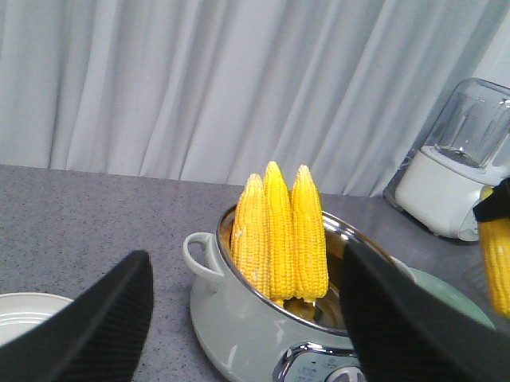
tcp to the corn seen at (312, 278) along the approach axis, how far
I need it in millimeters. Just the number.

310

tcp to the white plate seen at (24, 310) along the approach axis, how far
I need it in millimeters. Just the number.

243

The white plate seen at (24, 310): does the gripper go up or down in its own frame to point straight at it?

down

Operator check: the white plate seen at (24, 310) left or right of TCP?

left

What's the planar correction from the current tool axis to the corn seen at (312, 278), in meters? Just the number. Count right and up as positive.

0.088, -0.233

